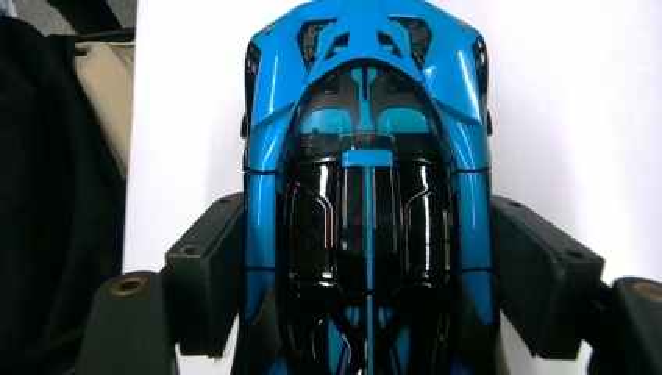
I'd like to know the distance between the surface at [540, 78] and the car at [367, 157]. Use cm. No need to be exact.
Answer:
I'd say 12 centimeters.
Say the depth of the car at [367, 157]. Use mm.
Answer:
Maybe 74 millimeters.
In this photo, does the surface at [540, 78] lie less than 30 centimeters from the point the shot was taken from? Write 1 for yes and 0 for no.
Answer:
1
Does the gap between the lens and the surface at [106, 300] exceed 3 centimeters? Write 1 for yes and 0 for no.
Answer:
1
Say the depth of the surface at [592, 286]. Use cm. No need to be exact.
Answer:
Around 6 centimeters.
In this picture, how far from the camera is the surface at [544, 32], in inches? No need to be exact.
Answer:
6 inches, roughly.
